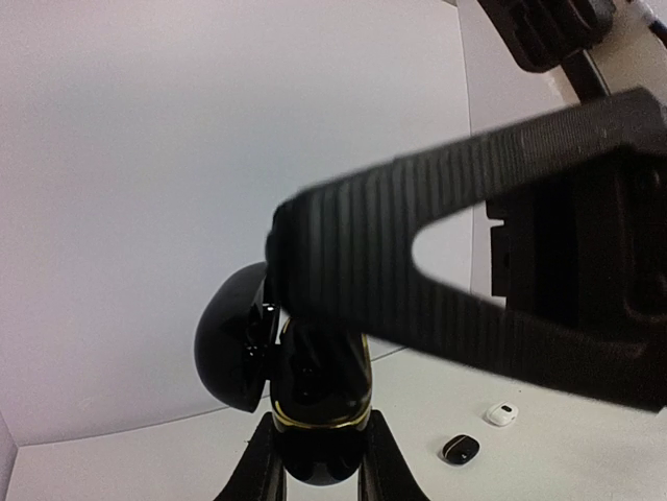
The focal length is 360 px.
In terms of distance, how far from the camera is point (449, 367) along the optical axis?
2.278 ft

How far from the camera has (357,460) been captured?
7.5 cm

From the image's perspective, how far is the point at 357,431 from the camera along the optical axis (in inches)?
3.05

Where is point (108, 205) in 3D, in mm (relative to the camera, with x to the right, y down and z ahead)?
(-325, -59, 467)

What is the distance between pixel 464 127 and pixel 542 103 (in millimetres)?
230

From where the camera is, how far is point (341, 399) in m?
0.08

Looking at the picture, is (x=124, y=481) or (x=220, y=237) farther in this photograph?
(x=220, y=237)

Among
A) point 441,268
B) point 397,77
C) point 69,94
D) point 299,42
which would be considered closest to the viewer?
point 69,94

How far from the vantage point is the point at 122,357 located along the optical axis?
1.653 feet

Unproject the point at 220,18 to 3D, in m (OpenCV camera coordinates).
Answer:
(-0.176, -0.385, 0.503)

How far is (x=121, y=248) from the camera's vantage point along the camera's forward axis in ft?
1.60

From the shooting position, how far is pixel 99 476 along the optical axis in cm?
37.4

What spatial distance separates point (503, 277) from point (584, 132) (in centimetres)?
4.8

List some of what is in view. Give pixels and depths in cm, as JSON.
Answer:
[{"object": "black charging case", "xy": [318, 388], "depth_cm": 7.9}]

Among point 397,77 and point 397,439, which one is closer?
point 397,439

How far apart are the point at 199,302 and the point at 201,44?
431 mm

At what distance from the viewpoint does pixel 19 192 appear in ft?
1.27

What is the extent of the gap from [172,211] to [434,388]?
56.6 cm
